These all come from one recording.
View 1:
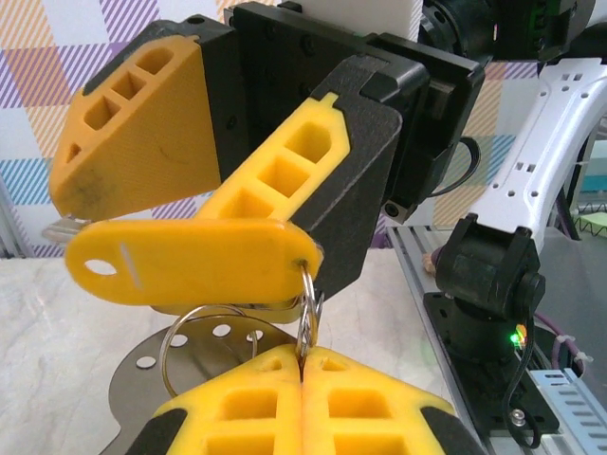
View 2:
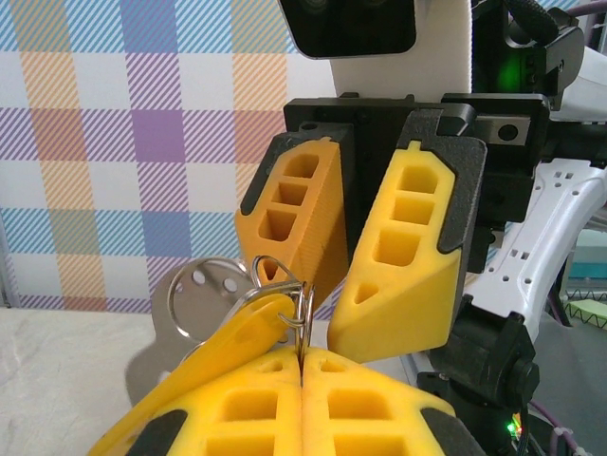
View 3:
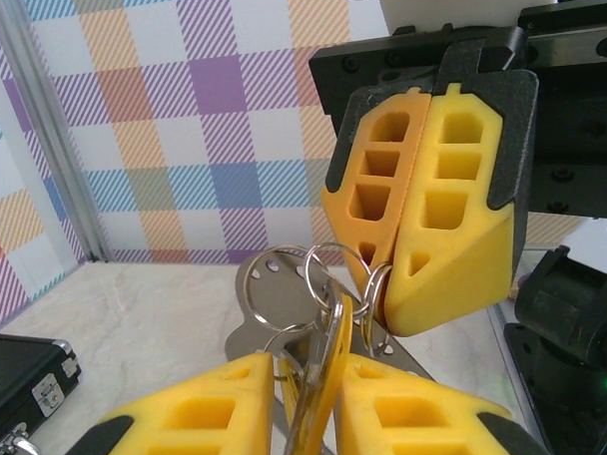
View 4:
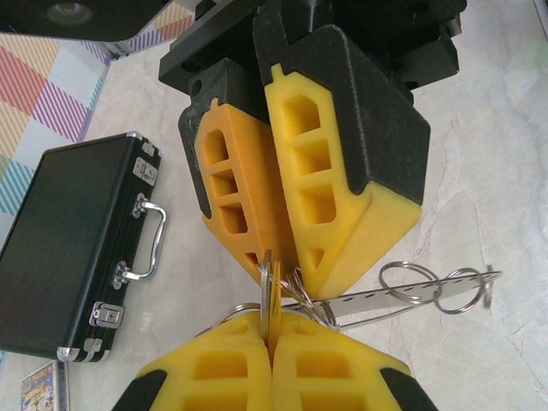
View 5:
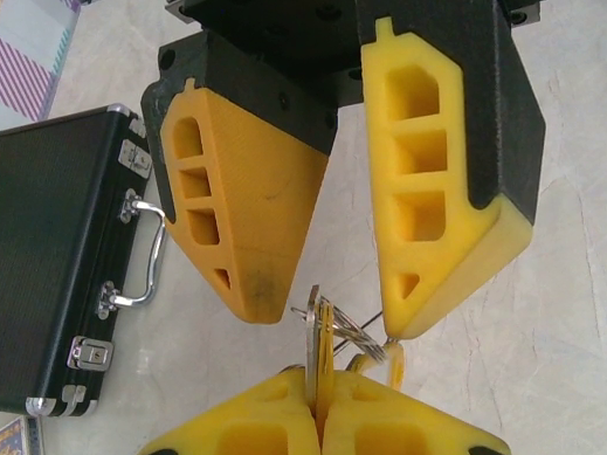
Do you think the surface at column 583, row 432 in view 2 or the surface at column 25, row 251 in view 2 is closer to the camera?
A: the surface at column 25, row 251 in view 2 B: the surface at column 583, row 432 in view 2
B
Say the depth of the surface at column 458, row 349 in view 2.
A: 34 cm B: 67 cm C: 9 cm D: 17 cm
A
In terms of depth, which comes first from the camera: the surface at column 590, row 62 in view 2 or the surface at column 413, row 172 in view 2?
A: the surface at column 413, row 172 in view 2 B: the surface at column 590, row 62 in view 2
A
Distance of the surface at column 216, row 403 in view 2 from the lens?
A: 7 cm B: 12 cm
A
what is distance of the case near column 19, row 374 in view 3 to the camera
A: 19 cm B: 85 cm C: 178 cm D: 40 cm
D
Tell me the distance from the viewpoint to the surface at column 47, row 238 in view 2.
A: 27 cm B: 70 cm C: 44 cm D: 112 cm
B
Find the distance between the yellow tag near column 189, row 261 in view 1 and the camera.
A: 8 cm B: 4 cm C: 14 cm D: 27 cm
A
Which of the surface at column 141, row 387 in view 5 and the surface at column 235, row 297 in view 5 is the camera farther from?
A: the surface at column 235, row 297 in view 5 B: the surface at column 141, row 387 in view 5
B
